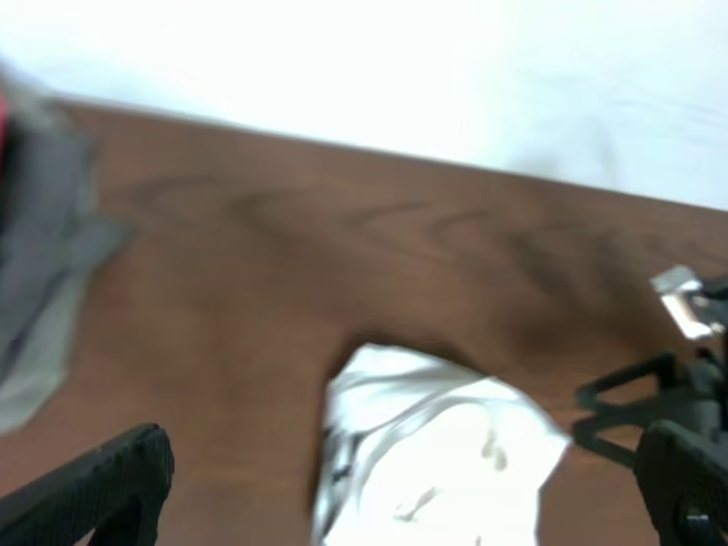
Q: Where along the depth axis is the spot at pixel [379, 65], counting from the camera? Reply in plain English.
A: It's about 46.9 centimetres away.
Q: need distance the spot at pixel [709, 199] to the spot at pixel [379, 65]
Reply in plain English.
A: Best guess: 56.9 centimetres.
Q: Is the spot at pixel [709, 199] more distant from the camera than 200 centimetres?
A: no
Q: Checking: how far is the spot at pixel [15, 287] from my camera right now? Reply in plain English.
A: Estimated at 36.4 centimetres.
